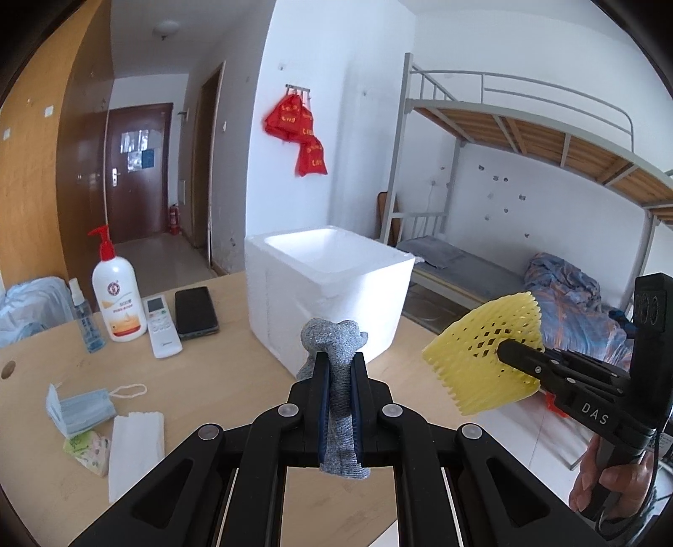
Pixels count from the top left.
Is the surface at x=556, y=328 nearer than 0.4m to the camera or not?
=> No.
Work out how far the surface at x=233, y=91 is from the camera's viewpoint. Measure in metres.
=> ~1.392m.
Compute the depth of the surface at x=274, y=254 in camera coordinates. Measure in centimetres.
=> ~29.7cm.
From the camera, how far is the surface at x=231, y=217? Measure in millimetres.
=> ~1761mm.
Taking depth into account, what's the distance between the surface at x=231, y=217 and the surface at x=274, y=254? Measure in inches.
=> ~67.5in.
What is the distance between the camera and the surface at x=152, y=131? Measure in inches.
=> ~95.2in.
